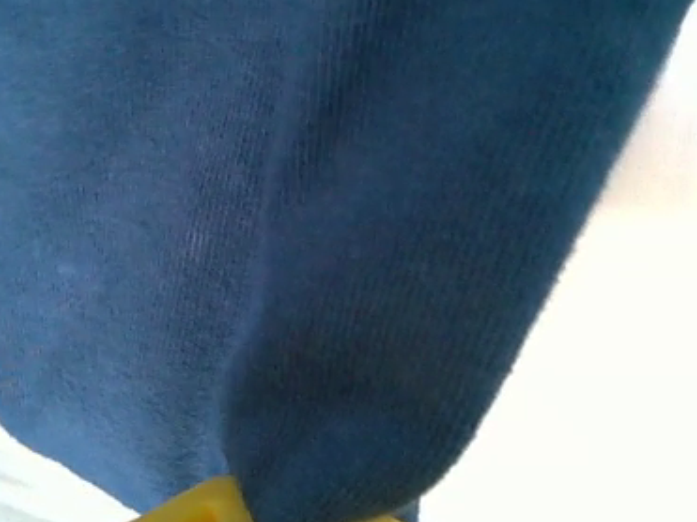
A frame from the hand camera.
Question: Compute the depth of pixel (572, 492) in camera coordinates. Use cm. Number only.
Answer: 15.8

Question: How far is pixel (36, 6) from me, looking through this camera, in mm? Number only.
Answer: 100

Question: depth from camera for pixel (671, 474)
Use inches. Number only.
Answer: 5.7

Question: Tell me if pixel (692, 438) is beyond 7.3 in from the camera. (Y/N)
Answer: N

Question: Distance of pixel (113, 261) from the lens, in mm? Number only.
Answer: 125

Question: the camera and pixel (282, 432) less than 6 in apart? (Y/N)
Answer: Y

